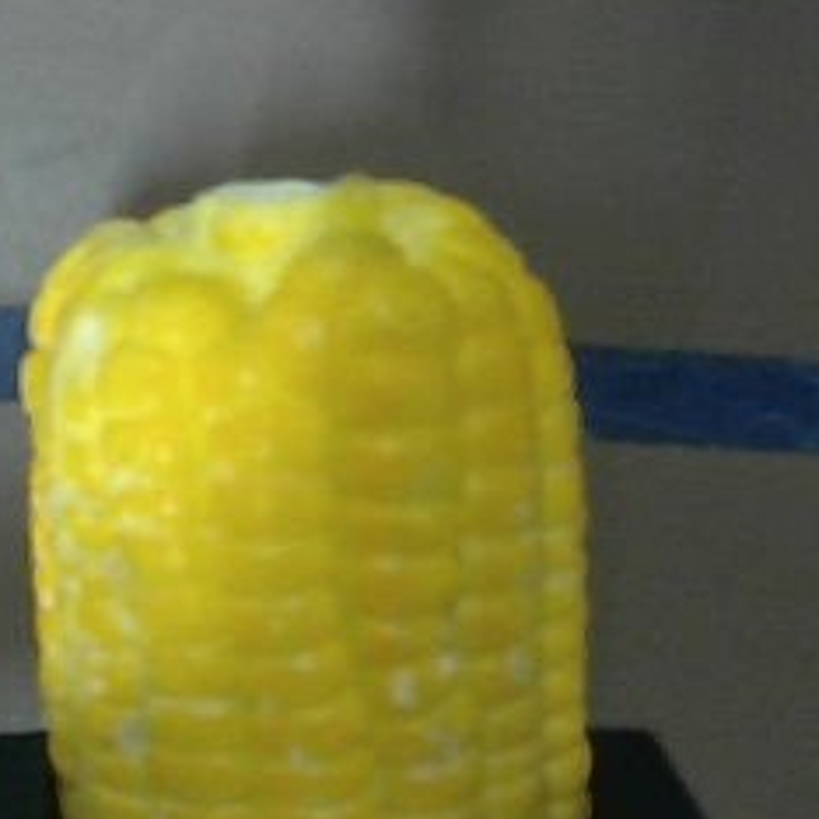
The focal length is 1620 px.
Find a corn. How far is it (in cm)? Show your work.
Position in the image: (299, 393)
Opposite edges: (43, 650), (582, 622)
Apparent span = √((582 - 43)² + (650 - 622)²) = 540 px
Actual span ≈ 4.6 cm
Distance from the camera = focal length × actual span / apparent span = 1620 × 4.6 / 540 = 13.8 cm
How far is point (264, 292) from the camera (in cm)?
13.0
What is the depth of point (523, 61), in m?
0.172
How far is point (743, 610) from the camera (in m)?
0.178
